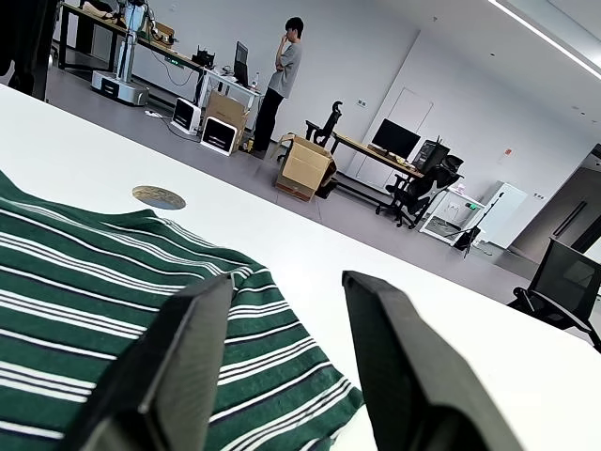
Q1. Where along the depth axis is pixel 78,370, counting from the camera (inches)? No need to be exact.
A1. Roughly 6 in.

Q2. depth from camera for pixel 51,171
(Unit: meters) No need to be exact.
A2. Roughly 0.31 m.

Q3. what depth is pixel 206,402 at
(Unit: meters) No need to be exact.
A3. Roughly 0.07 m.

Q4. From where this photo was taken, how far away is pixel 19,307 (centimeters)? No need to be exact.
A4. Roughly 16 cm.

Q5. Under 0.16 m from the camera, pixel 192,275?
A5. Nope.

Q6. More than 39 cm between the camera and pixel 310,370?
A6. Nope.

